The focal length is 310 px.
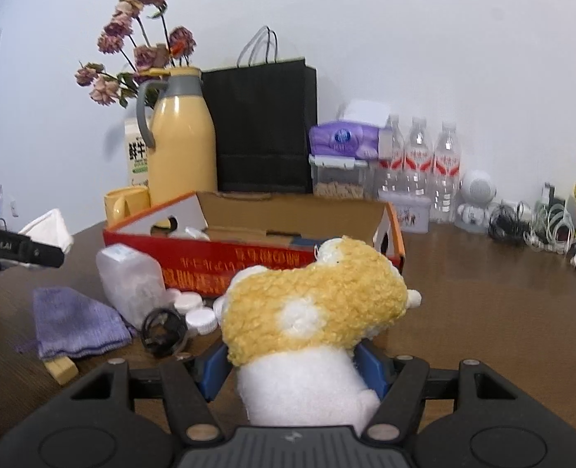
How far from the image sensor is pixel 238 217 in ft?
1.70

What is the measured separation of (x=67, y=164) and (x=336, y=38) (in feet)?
3.38

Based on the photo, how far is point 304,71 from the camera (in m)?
0.54

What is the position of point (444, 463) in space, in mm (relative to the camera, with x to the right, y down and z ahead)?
(29, 41, 39)

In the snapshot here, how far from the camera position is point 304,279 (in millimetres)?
128

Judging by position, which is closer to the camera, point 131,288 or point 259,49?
point 131,288

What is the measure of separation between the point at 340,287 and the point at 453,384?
0.06m

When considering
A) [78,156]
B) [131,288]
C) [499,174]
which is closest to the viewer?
[131,288]

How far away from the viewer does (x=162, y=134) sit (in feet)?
1.65

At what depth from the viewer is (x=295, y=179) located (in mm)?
612

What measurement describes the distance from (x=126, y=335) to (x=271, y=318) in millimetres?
187

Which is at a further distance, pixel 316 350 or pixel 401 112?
pixel 401 112

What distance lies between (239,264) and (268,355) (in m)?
0.17

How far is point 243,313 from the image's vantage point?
0.12 m

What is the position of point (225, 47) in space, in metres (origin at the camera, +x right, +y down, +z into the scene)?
(-0.159, -0.482, 0.671)

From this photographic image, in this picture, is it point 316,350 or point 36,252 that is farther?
point 36,252

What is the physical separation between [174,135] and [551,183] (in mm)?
836

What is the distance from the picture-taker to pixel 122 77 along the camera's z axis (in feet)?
2.00

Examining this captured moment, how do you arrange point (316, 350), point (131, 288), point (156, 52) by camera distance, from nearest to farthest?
point (316, 350), point (131, 288), point (156, 52)

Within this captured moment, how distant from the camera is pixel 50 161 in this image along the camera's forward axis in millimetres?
976

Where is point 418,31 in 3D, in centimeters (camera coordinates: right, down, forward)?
(28.6, -46.9, 53.8)

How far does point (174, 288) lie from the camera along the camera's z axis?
1.025 feet

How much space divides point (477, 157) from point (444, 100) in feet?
0.48
